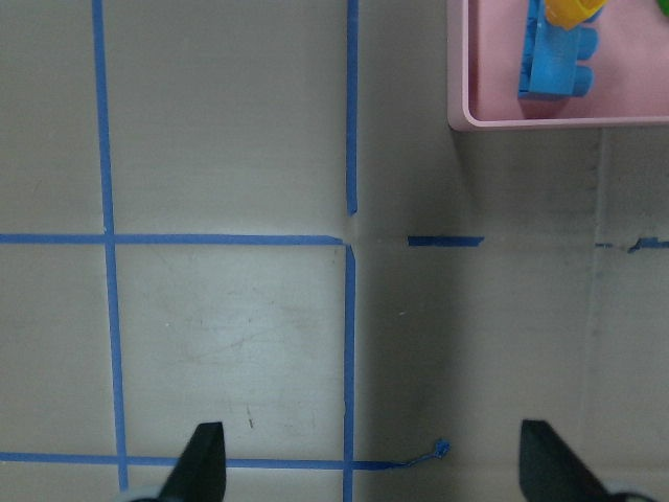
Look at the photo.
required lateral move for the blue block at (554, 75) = right
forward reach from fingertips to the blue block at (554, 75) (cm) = 28.2
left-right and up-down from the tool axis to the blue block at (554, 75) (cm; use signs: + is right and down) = (17.3, -18.0)
